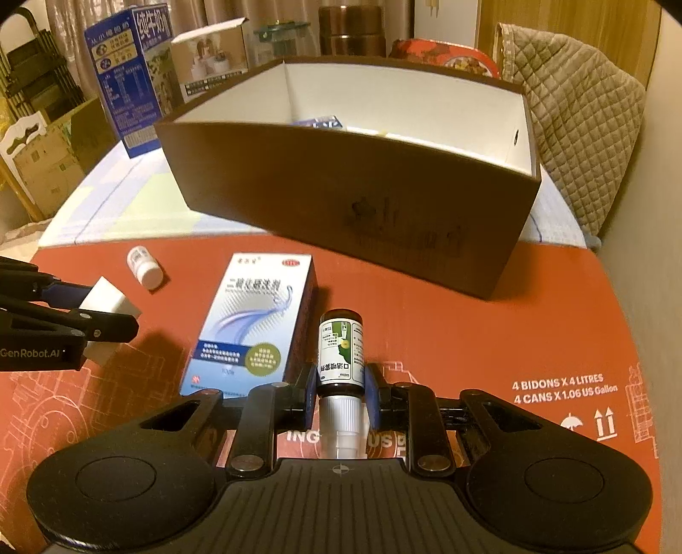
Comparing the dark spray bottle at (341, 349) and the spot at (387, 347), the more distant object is the spot at (387, 347).
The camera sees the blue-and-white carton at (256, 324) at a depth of 20 cm.
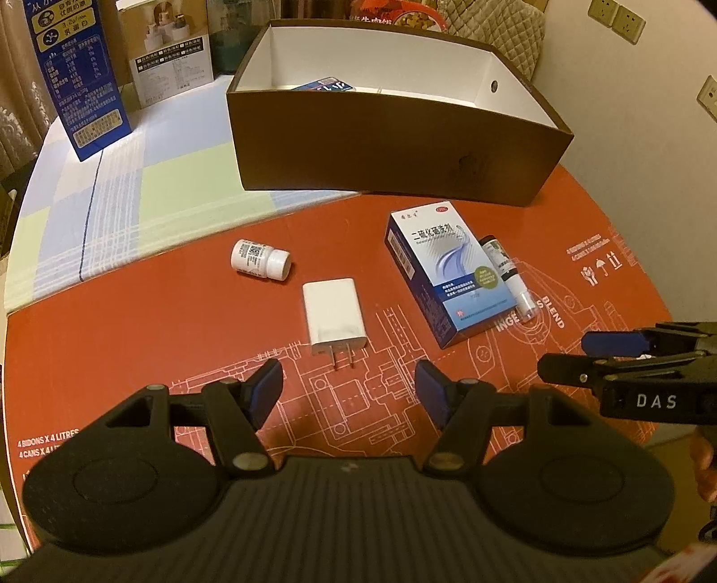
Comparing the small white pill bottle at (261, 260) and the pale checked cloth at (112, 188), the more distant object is the pale checked cloth.
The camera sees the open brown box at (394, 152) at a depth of 30 cm.
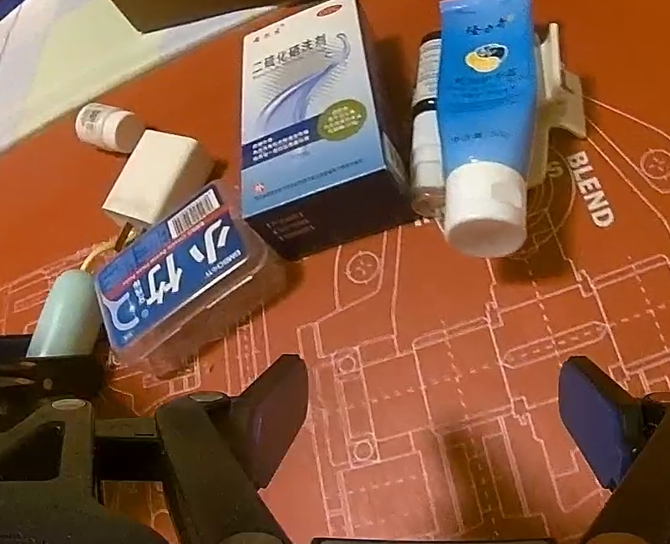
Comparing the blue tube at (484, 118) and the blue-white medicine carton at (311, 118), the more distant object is the blue-white medicine carton.
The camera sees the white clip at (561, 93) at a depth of 24 cm.
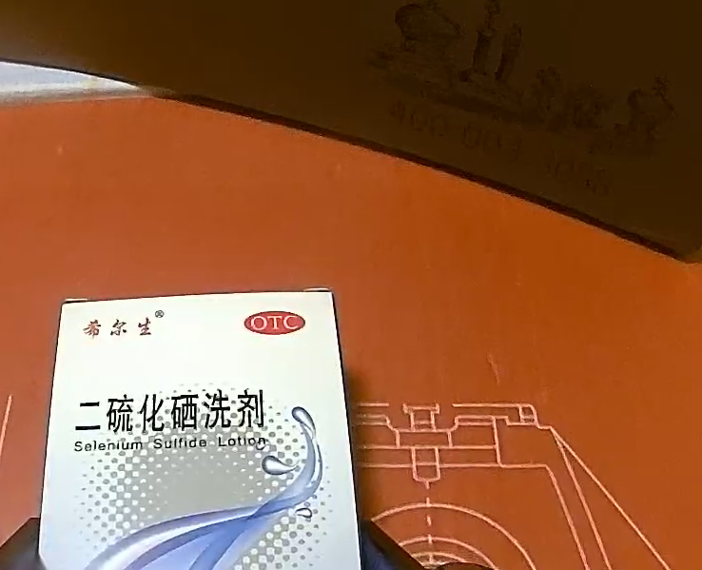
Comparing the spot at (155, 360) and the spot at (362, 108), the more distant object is the spot at (362, 108).
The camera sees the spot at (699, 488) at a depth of 19 cm.
